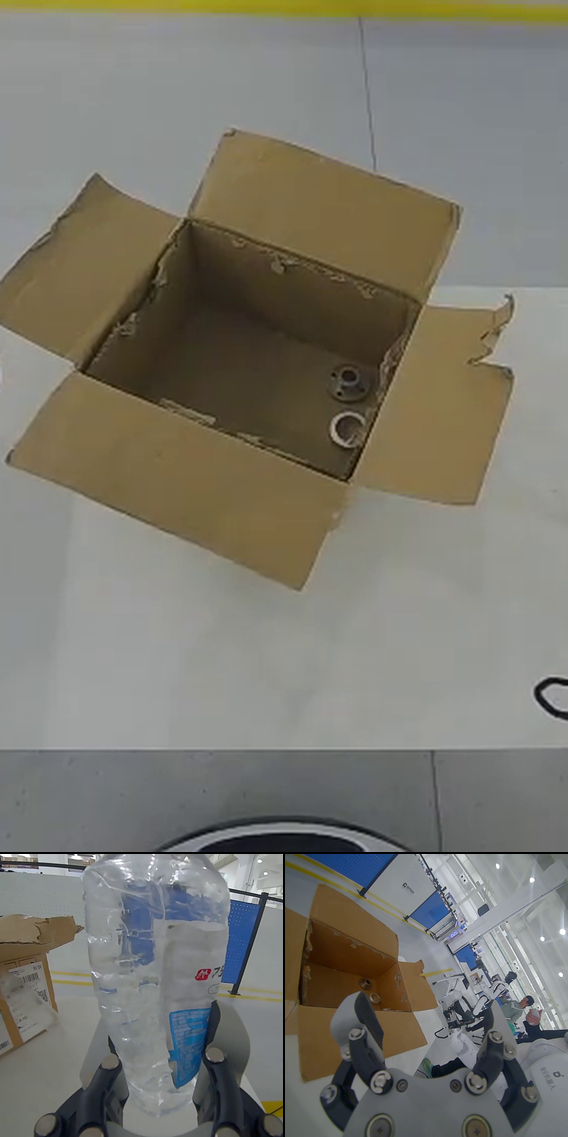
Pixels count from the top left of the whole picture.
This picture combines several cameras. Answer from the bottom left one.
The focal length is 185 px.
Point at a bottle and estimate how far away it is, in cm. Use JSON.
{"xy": [155, 931], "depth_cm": 7.1}
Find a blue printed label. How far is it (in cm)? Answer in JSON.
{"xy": [188, 1034], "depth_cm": 9.4}
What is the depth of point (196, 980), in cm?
8.3
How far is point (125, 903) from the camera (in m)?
0.067
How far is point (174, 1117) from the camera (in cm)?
25.9
